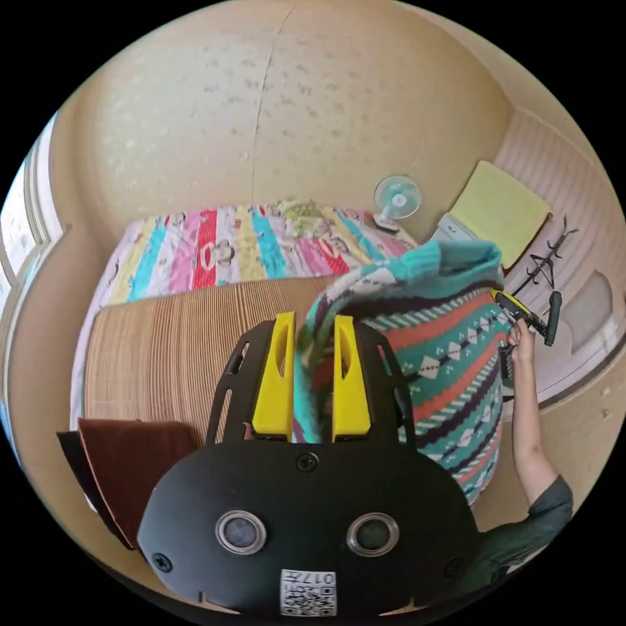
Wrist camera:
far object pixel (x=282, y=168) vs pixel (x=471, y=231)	pixel (x=471, y=231)
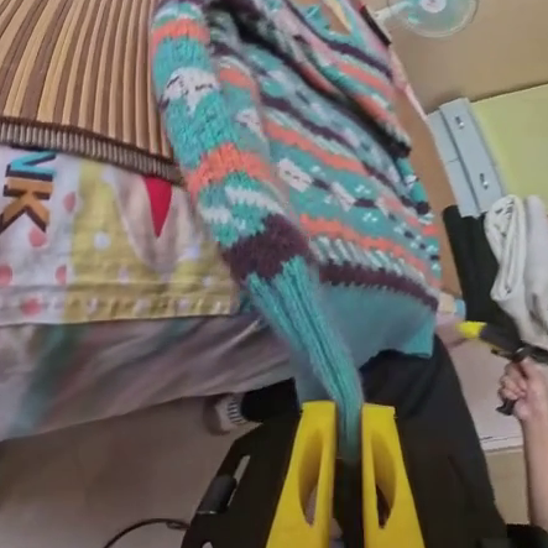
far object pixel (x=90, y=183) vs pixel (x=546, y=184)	pixel (x=546, y=184)
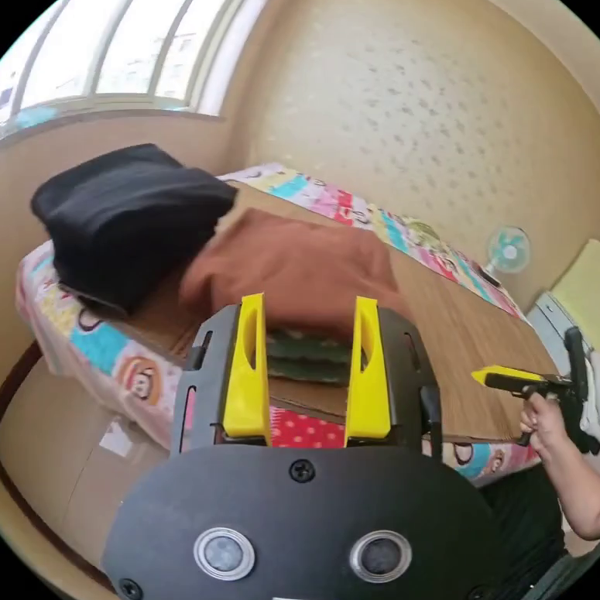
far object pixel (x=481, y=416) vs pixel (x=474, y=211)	pixel (x=474, y=211)
